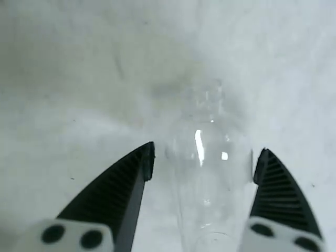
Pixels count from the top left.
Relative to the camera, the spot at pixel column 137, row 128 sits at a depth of 141 mm.
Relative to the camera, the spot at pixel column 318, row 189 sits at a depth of 151 mm.
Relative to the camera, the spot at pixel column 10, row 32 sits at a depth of 123 mm.
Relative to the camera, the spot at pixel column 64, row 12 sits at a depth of 119 mm.
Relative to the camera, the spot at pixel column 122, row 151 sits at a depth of 147 mm.
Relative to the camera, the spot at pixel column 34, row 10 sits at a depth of 119 mm.
